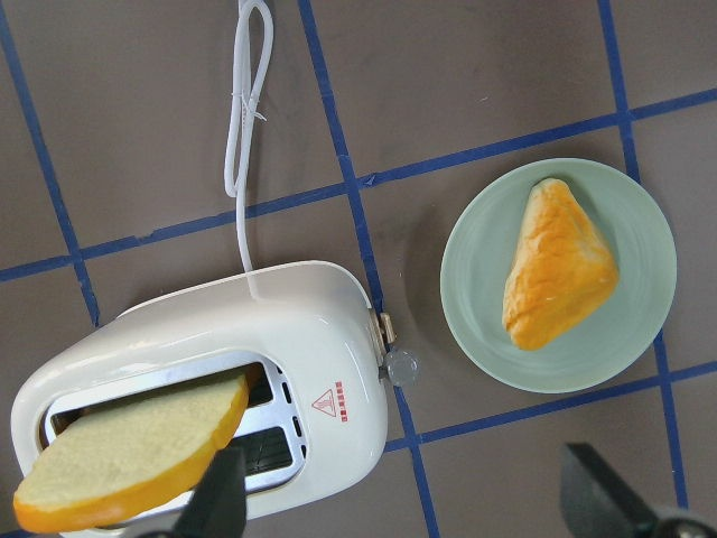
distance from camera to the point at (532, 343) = 436 mm
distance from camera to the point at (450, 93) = 434 mm
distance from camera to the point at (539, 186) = 429 mm
